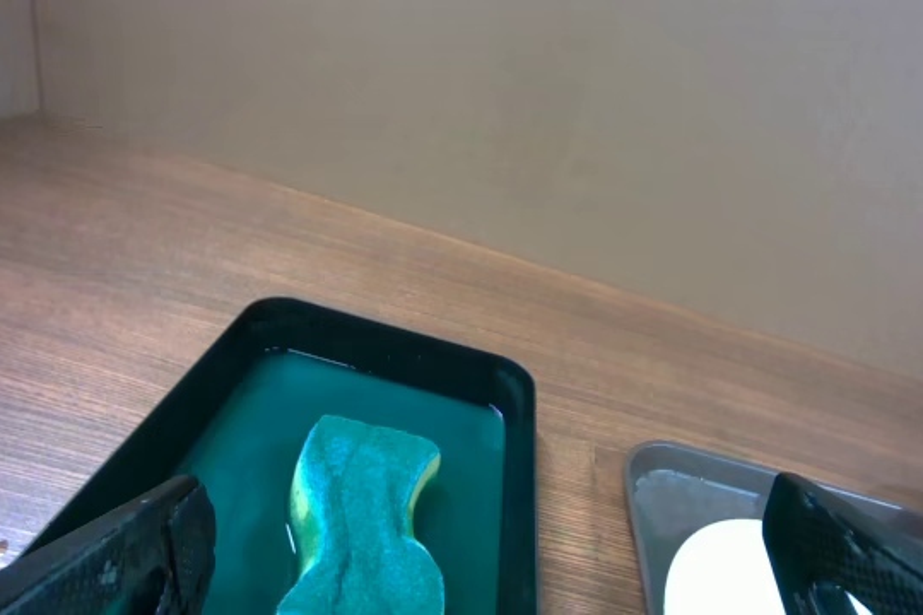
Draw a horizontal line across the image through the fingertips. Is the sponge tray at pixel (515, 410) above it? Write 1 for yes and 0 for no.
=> 1
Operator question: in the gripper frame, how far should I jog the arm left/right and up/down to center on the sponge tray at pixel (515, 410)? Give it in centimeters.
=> 1.6 centimetres right, then 14.6 centimetres down
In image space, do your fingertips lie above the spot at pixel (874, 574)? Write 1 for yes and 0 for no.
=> 1
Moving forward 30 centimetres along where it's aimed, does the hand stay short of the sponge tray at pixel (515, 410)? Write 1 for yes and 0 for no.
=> 0
